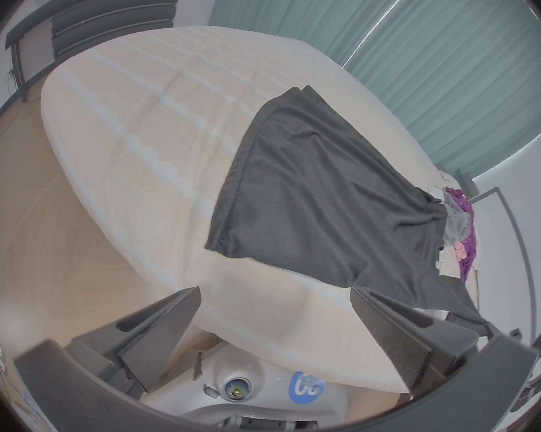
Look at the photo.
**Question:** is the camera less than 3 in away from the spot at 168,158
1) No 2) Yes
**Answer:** 1)

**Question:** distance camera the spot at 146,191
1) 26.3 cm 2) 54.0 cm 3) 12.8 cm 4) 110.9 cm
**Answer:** 3)

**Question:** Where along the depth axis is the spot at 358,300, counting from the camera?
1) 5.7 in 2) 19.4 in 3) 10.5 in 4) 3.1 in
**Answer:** 4)

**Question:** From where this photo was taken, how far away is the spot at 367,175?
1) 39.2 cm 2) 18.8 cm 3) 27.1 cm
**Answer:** 3)

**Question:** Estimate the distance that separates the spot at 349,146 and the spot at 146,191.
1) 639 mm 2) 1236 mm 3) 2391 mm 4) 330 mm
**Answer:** 4)

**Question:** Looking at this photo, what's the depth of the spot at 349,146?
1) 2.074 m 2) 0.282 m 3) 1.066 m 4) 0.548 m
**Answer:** 2)

